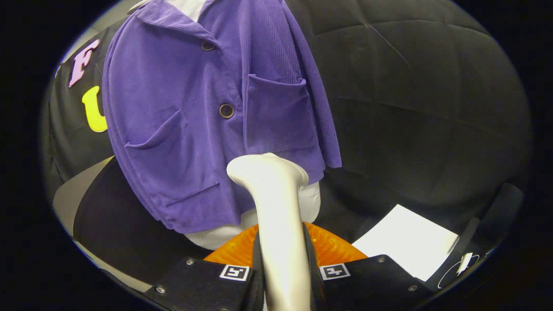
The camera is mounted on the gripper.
What distance separates the purple jacket at [207, 114] from the camera? Use centimetres. -> 21.3
From this vantage point, how far off is the spot at [245, 83]? Use centimetres. -> 21.0
How far off is the white steamer at [277, 217] from the white sheet at [406, 246]? Use centimetres. -> 54.1
Estimate, in the real 3D scene, the distance from the purple jacket at [207, 114] to the spot at [141, 135]. Use centimetres. -> 12.0
Hey, which is nearer the camera, the white steamer at [277, 217] or the white sheet at [406, 246]? -> white steamer
Next: the spot at [279, 127] or the spot at [245, 61], which is closer to the camera? -> spot at [245, 61]
Tell me the distance between the camera and the spot at [326, 146]. Use centimetres. -> 31.4
